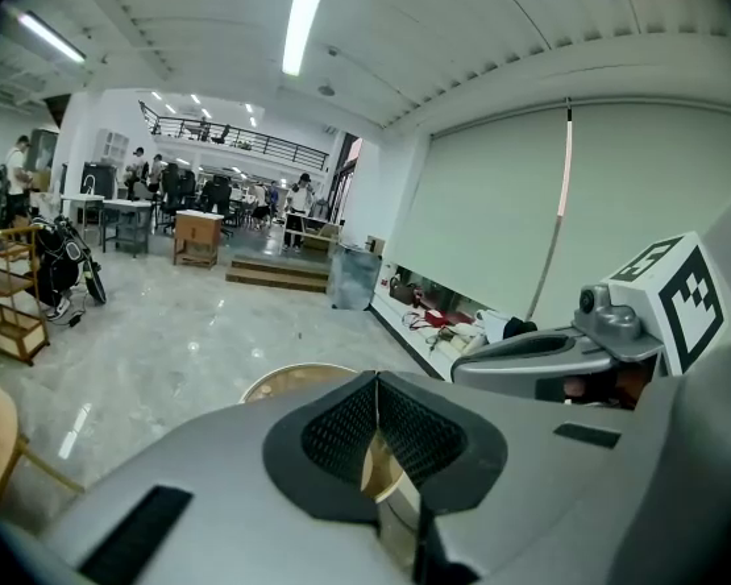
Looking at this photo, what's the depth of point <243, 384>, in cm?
around 110.0 centimeters
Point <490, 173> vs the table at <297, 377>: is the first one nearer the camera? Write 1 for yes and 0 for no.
0
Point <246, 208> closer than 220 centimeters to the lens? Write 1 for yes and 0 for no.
0
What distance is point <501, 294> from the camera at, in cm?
around 140.2 centimeters
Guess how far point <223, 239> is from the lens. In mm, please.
around 3103 millimeters
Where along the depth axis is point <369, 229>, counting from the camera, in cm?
around 299.9 centimeters
